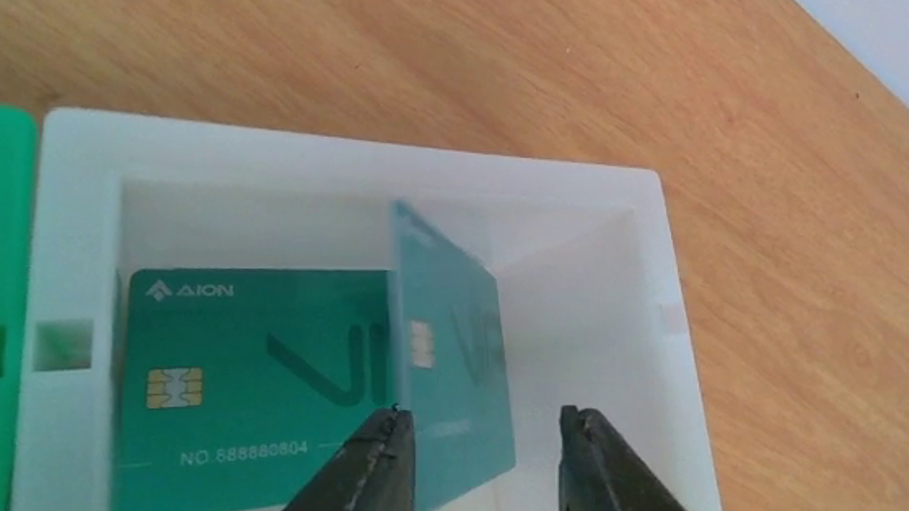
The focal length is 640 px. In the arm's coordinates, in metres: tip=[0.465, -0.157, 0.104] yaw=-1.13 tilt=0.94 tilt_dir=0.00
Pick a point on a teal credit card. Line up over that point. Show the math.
Teal credit card: pixel (254, 368)
Going straight down, the gripper lands at: (315, 451)
Offset right in the image ≈ -0.023 m
Offset up in the image ≈ 0.017 m
Image right, in the arm's axes = (cos(yaw), sin(yaw)) = (cos(-1.13), sin(-1.13)) = (0.427, -0.904)
Image up, in the arm's axes = (-sin(yaw), cos(yaw)) = (0.904, 0.427)
Move = offset right × image right + offset up × image up = -0.023 × (0.427, -0.904) + 0.017 × (0.904, 0.427) = (0.006, 0.028) m
Goal = tip + move = (0.465, -0.157) + (0.006, 0.028) = (0.471, -0.129) m
Distance to move = √(0.006² + 0.028²) = 0.029 m
Lined up before the move (within 0.02 m)? 0.029 ≥ 0.02, so no
